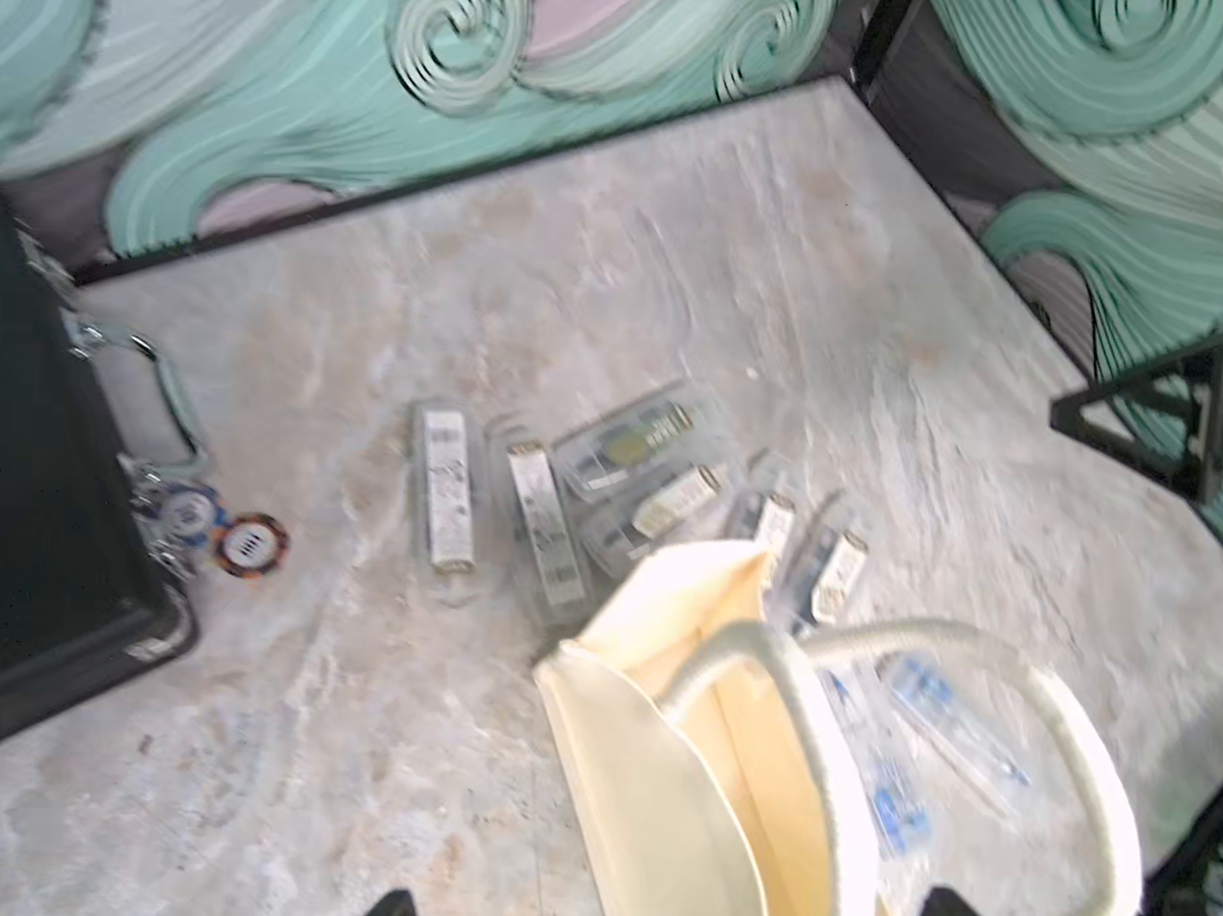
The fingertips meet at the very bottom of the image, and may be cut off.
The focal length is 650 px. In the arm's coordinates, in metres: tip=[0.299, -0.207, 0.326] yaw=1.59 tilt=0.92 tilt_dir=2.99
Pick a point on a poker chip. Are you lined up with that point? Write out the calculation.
Poker chip: at (252, 544)
Going straight down, the gripper lands at: (553, 875)
Gap right in the picture ≈ -0.199 m
Gap up in the picture ≈ 0.177 m
Picture right, in the arm's axes = (cos(yaw), sin(yaw)) = (cos(1.59), sin(1.59)) = (-0.019, 1.000)
Picture up, in the arm's axes = (-sin(yaw), cos(yaw)) = (-1.000, -0.019)
Move = gap right · picture right + gap up · picture up = -0.199 · (-0.019, 1.000) + 0.177 · (-1.000, -0.019) = (-0.173, -0.202) m
Target = tip + move = (0.299, -0.207) + (-0.173, -0.202) = (0.126, -0.409) m
Length of the move = √((-0.173)² + (-0.202)²) = 0.266 m
Lined up (within 0.02 m)? 0.266 ≥ 0.02, so no
